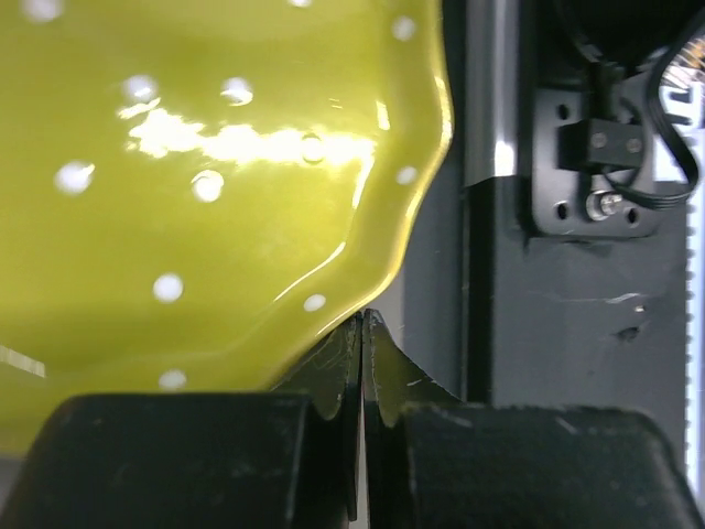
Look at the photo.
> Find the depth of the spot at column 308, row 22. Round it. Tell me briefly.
13 centimeters.
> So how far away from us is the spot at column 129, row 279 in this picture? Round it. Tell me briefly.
Around 12 centimeters.
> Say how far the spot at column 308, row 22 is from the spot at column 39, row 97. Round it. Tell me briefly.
Estimated: 8 centimeters.
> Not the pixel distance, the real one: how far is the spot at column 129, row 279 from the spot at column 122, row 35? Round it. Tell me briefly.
It's about 7 centimeters.
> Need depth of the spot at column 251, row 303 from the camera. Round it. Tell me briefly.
It's roughly 13 centimeters from the lens.
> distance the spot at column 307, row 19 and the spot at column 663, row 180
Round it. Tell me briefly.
17 centimeters or so.
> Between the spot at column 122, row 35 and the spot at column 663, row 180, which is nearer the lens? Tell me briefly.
The spot at column 122, row 35 is nearer the lens.
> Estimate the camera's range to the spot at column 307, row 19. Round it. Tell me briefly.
Estimated at 13 centimeters.
